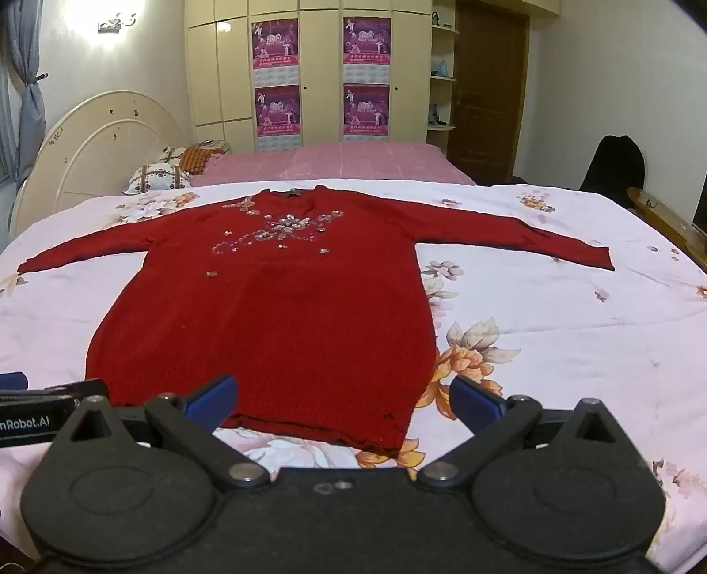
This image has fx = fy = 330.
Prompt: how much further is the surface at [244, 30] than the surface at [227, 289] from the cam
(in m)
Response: 1.53 m

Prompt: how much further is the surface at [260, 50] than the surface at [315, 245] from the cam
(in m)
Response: 1.58 m

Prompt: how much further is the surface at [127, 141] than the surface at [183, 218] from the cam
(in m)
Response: 0.91 m

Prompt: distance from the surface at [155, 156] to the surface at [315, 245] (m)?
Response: 2.13 m

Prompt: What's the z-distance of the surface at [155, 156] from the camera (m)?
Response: 1.89 m

